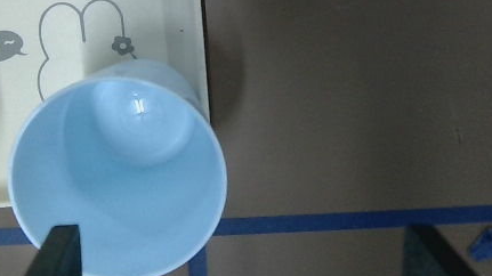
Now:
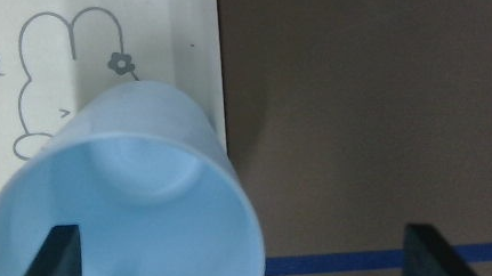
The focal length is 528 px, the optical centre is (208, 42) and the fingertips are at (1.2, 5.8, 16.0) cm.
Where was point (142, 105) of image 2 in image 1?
[137, 78]
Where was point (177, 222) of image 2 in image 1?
[167, 176]
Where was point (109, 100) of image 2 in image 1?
[110, 71]
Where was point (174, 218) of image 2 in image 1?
[165, 173]
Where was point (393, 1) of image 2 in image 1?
out of view
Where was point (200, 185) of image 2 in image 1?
[186, 147]
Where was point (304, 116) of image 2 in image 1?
[276, 92]
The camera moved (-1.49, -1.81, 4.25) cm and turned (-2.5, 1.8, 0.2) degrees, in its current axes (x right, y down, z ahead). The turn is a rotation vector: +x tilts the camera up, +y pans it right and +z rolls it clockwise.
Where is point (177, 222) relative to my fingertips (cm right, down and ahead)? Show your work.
In image 1: (167, 176)
Lens distortion: small
Corrected for the turn = (167, 176) rotated by (2.5, -1.8, -0.2) degrees = (151, 152)
Shift in y = 152 − 222 = -70 px
Pixels from centre = 152 − 42 = 110 px
Depth = (focal length × move down − pixels from centre × move ahead) ÷ shift = (528 × (-1.81) − 110 × 4.25) ÷ (-70) = (-955.68 − 467.5) ÷ (-70) = -1423.18 ÷ (-70) = 20.3 cm
Right of the camera = (x − centre x) × depth ÷ focal length = (177 − 208) × 20.3 ÷ 528 = -1.2 cm
Down from the camera = (y − centre y) × depth ÷ focal length = (222 − 42) × 20.3 ÷ 528 = 6.9 cm
Offset = (right, down, depth) − fingertips = (-1.2, 6.9, 20.3) − (1.2, 5.8, 16.0) = (-2.4, 1.1, 4.3) cm
Would the fingertips close on that exact spot? no
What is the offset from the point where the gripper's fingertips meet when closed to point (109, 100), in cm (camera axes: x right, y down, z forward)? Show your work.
In image 1: (110, 71)
Lens distortion: small
Corrected for the turn = (110, 71) rotated by (2.5, -1.8, -0.2) degrees = (93, 48)
Shift in y = 48 − 100 = -52 px
Pixels from centre = 48 − 42 = 6 px
Depth = (focal length × move down − pixels from centre × move ahead) ÷ shift = (528 × (-1.81) − 6 × 4.25) ÷ (-52) = (-955.68 − 25.5) ÷ (-52) = -981.18 ÷ (-52) = 18.9 cm
Right of the camera = (x − centre x) × depth ÷ focal length = (109 − 208) × 18.9 ÷ 528 = -3.5 cm
Down from the camera = (y − centre y) × depth ÷ focal length = (100 − 42) × 18.9 ÷ 528 = 2.1 cm
Offset = (right, down, depth) − fingertips = (-3.5, 2.1, 18.9) − (1.2, 5.8, 16.0) = (-4.7, -3.7, 2.9) cm
Would the fingertips close on that exact spot? no
